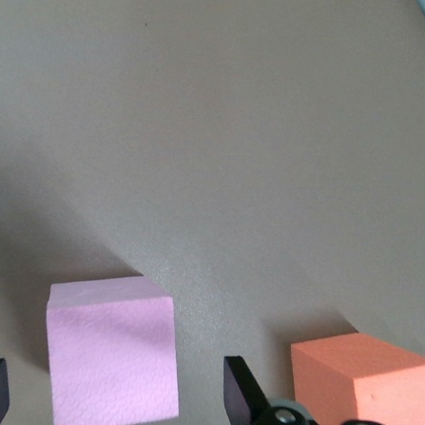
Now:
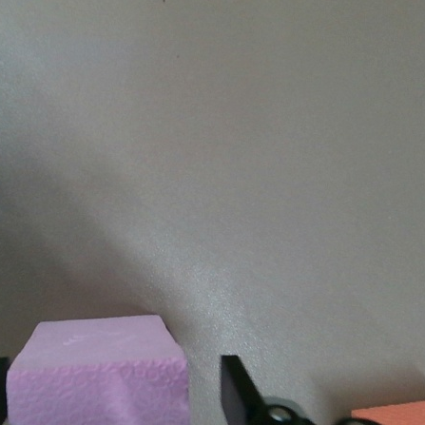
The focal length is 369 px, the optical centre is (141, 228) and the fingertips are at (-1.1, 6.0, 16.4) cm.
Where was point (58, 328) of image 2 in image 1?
[69, 286]
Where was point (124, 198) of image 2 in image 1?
[116, 184]
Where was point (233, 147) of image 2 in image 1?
[201, 143]
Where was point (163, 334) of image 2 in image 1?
[152, 285]
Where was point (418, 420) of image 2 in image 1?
[336, 346]
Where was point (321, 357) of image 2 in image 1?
[269, 304]
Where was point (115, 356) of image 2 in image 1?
[120, 298]
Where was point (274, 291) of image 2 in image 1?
[233, 255]
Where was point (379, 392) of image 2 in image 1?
[311, 329]
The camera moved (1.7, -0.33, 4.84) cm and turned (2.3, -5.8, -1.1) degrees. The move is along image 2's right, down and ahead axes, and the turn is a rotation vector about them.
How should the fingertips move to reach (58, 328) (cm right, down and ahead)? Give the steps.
Same point in image 1: (69, 286)
Lens distortion: small
Without the rotation = (69, 286) rotated by (-2.3, 5.8, 1.1) degrees = (106, 299)
Disparity in x = 106 − 58 = 48 px
Pixels from centre = 106 − 141 = -35 px
Depth = (focal length × move right − pixels from centre × move ahead) ÷ disparity = (369 × 1.7 − (-35) × 4.84) ÷ 48 = (627.3 − (-169.4)) ÷ 48 = 796.7 ÷ 48 = 16.6 cm
Right of the camera = (x − centre x) × depth ÷ focal length = (58 − 141) × 16.6 ÷ 369 = -3.7 cm
Down from the camera = (y − centre y) × depth ÷ focal length = (328 − 228) × 16.6 ÷ 369 = 4.5 cm
Offset = (right, down, depth) − fingertips = (-3.7, 4.5, 16.6) − (-1.1, 6.0, 16.4) = (-2.6, -1.5, 0.2) cm
Between the fingers? maybe
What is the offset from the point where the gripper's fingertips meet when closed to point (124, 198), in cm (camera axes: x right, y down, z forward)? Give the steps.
Same point in image 1: (116, 184)
Lens distortion: small
Without the rotation = (116, 184) rotated by (-2.3, 5.8, 1.1) degrees = (154, 199)
Disparity in x = 154 − 124 = 30 px
Pixels from centre = 154 − 141 = 13 px
Depth = (focal length × move right − pixels from centre × move ahead) ÷ disparity = (369 × 1.7 − 13 × 4.84) ÷ 30 = (627.3 − 62.92) ÷ 30 = 564.38 ÷ 30 = 18.8 cm
Right of the camera = (x − centre x) × depth ÷ focal length = (124 − 141) × 18.8 ÷ 369 = -0.9 cm
Down from the camera = (y − centre y) × depth ÷ focal length = (198 − 228) × 18.8 ÷ 369 = -1.5 cm
Offset = (right, down, depth) − fingertips = (-0.9, -1.5, 18.8) − (-1.1, 6.0, 16.4) = (0.2, -7.5, 2.4) cm
Between the fingers? no
